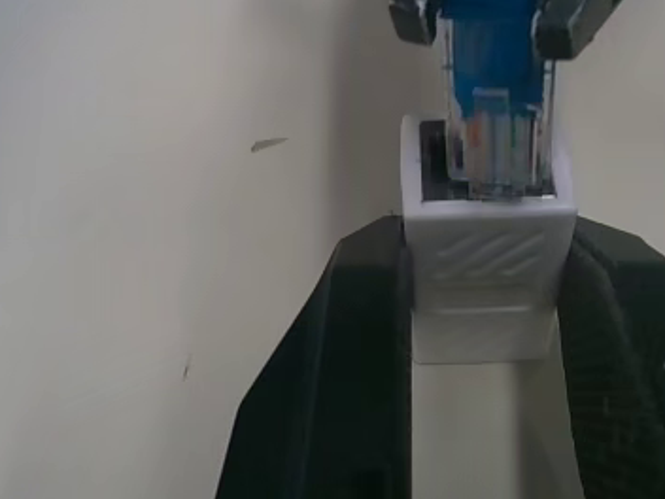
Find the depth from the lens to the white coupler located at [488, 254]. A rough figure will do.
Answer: roughly 9 cm
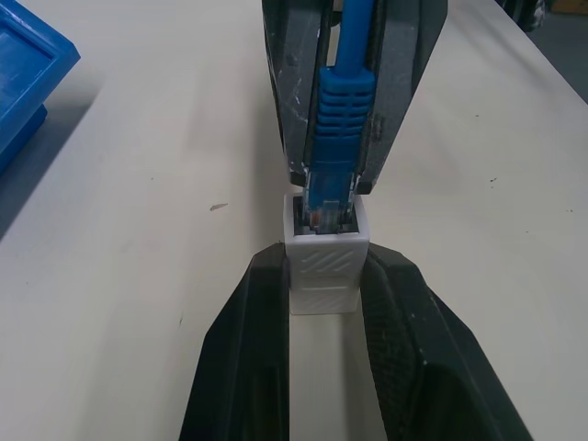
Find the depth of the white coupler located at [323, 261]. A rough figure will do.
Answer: roughly 9 cm
